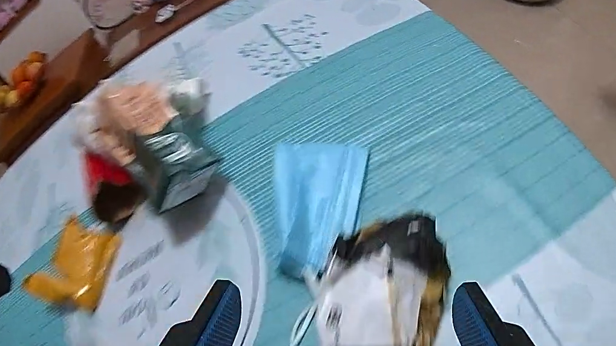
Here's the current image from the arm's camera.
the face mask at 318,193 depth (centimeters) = 23.9
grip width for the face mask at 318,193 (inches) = 2.0
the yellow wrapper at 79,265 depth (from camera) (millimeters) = 259
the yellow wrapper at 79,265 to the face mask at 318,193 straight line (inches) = 8.8
